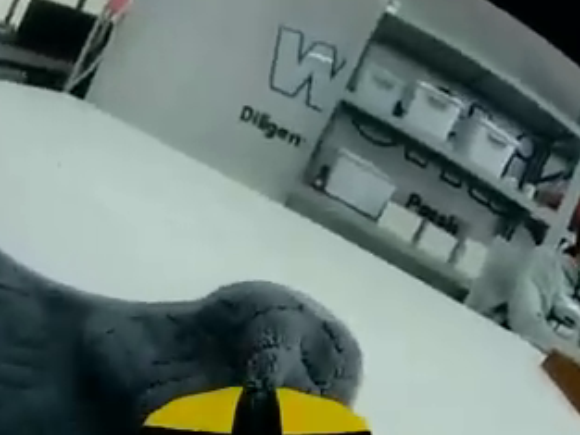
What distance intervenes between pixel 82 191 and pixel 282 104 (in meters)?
2.285

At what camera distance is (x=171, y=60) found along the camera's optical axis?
2516 mm

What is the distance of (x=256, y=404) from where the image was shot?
0.105m

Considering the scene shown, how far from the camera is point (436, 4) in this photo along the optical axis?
93.05 inches

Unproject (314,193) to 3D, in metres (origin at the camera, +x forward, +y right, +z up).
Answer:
(2.149, 0.133, 0.131)

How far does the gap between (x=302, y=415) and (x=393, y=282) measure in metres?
0.743

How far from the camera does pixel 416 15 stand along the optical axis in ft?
7.869

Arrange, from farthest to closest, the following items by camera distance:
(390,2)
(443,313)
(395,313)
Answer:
(390,2) > (443,313) > (395,313)

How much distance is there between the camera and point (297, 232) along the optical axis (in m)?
0.782

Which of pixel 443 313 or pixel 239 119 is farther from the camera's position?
pixel 239 119

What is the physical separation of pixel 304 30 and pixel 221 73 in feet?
2.139

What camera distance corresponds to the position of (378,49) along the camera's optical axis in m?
2.419

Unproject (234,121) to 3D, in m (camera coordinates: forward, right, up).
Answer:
(2.615, -0.373, 0.660)

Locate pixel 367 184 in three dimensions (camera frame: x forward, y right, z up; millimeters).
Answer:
(2238, 452, 190)

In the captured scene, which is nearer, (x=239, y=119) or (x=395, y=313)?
(x=395, y=313)

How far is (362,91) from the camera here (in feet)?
6.899

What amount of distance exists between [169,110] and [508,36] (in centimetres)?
255.4

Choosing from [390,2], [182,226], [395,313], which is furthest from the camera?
[390,2]

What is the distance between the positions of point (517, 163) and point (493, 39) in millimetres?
905

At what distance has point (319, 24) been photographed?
2466mm

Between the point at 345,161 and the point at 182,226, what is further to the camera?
the point at 345,161

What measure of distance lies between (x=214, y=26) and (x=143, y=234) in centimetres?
249.2

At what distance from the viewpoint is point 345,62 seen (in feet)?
8.190
